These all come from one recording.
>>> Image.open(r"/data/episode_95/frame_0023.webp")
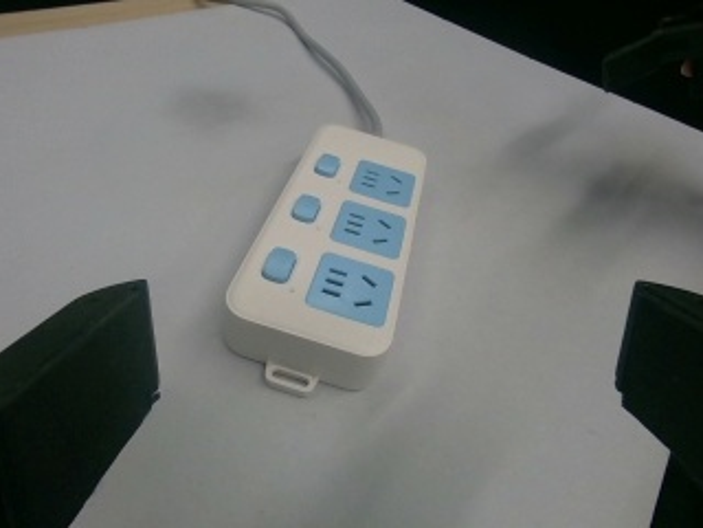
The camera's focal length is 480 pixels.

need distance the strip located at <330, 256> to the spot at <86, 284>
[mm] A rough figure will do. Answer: About 111 millimeters
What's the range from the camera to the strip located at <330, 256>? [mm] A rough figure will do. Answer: About 217 millimeters
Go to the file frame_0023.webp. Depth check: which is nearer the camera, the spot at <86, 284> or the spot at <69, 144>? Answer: The spot at <86, 284>
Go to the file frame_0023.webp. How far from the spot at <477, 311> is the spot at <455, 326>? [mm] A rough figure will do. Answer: About 19 millimeters
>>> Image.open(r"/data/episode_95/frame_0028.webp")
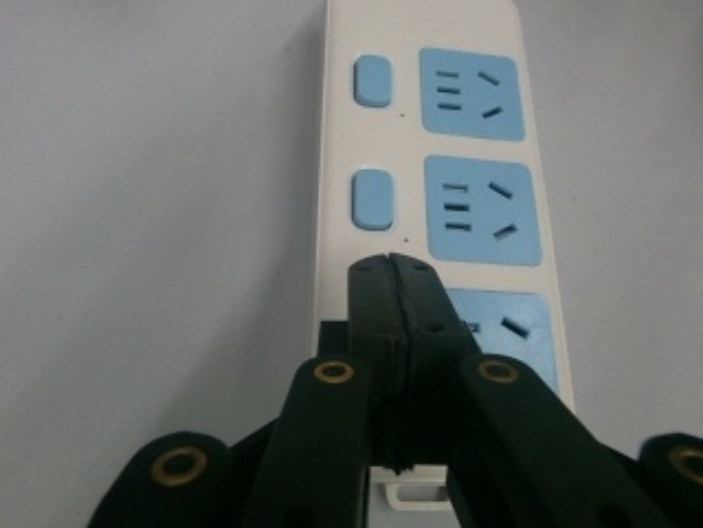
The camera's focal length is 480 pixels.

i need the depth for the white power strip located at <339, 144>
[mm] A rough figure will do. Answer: About 143 millimeters
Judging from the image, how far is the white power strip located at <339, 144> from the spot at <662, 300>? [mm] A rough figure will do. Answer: About 129 millimeters
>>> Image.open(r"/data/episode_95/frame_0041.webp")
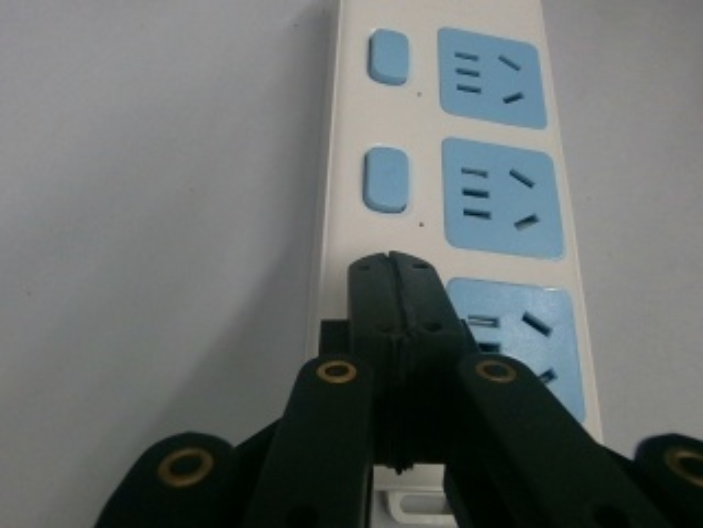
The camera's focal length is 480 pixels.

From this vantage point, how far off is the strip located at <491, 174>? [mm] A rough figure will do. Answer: About 133 millimeters
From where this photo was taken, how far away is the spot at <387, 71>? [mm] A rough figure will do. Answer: About 137 millimeters
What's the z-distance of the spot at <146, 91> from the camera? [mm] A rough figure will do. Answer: About 154 millimeters
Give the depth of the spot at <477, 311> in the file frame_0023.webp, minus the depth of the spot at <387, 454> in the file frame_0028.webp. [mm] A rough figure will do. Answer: 171 millimeters
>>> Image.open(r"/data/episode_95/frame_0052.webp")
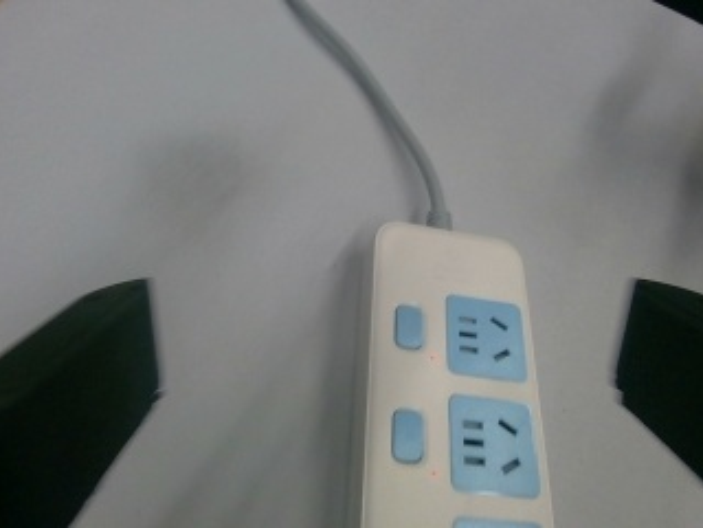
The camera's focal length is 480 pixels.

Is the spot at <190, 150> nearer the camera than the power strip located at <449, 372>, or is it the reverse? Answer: The power strip located at <449, 372>
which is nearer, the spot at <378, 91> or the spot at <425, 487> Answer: The spot at <425, 487>
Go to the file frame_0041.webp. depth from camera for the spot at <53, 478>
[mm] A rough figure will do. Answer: About 111 millimeters
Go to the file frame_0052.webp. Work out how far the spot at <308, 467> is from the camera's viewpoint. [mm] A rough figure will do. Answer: About 186 millimeters
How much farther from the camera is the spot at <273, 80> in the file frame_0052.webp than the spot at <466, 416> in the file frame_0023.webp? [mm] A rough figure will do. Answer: 78 millimeters
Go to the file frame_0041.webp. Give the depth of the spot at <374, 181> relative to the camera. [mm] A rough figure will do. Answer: About 124 millimeters
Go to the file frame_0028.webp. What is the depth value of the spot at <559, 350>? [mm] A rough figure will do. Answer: About 130 millimeters
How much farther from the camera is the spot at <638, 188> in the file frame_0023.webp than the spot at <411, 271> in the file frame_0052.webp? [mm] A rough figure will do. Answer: 182 millimeters
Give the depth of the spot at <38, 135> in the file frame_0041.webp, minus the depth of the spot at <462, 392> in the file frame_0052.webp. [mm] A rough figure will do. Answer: -42 millimeters
